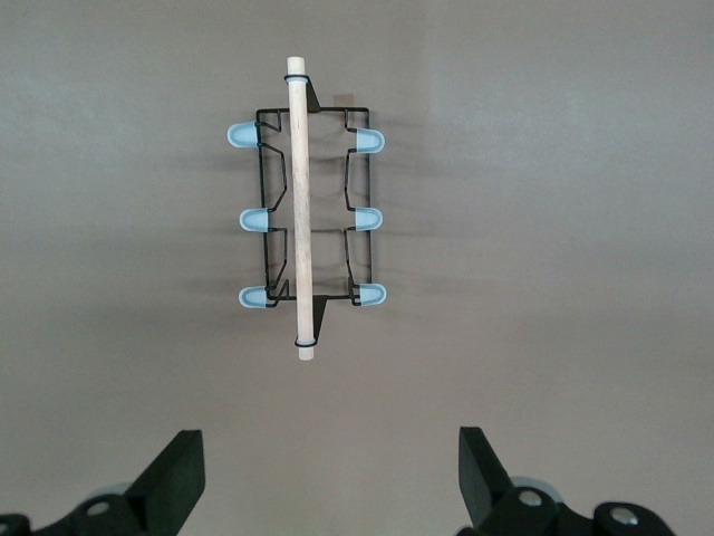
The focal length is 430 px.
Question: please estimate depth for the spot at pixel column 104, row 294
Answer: 54.5 cm

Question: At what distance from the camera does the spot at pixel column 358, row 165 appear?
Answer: 52.1 cm

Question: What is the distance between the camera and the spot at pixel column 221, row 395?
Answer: 57.8 cm

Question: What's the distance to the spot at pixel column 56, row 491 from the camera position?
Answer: 60.1 cm

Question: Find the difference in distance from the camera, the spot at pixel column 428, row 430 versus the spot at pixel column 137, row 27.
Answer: 11.1 cm

